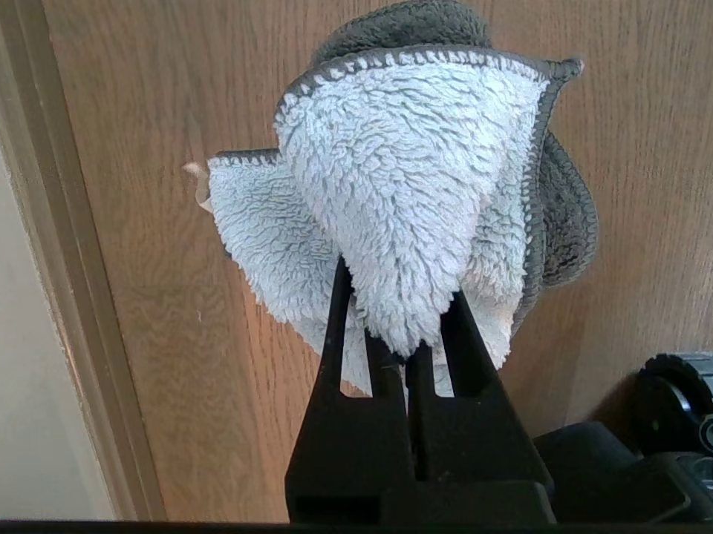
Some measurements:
Depth to the surface at 289,353, please. Report lengths in millimetres. Roughly 532 mm.
Tell me which of the surface at 580,378 and the surface at 65,512 sits nearer to the lens. The surface at 65,512.
distance from camera to the surface at 267,135 in millimetres? Roughly 439 mm.
What's the camera depth reading for the surface at 226,74 in millimetres? Roughly 417 mm.
Checking: how far is the surface at 199,147 from my camera right now in millimetres? Roughly 441 mm.
